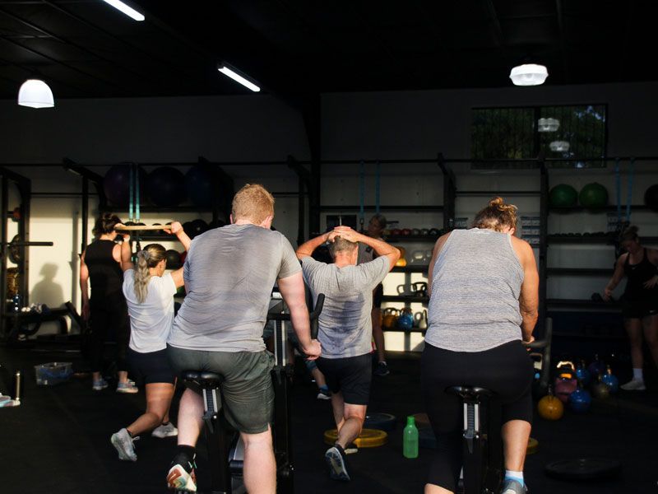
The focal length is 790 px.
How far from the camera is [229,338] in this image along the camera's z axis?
115 inches

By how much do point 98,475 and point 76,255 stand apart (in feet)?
21.8

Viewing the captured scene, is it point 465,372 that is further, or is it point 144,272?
point 144,272

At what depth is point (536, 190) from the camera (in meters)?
9.28

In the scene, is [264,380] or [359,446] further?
[359,446]

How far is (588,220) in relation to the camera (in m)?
9.20

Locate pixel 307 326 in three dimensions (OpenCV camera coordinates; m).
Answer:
(-0.09, 0.31, 3.11)

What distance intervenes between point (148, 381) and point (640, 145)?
263 inches

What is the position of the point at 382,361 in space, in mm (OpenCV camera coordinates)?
(540, 1151, 7906)

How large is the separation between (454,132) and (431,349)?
7094mm

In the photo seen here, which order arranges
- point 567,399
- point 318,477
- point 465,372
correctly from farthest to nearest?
1. point 567,399
2. point 318,477
3. point 465,372

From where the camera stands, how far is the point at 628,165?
9109 mm

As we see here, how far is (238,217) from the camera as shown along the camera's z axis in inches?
124

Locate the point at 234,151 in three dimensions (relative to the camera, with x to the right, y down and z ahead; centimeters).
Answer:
(-121, -123, 1012)

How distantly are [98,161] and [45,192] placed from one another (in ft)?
2.79

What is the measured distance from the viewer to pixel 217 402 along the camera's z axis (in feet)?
9.91

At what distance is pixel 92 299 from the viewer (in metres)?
6.73

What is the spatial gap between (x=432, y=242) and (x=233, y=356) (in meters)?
6.75

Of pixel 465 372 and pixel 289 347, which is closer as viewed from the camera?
pixel 465 372

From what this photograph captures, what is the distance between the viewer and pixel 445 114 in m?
9.60

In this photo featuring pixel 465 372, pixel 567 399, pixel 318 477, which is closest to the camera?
pixel 465 372

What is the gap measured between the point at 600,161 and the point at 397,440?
214 inches

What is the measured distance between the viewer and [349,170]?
32.2 feet
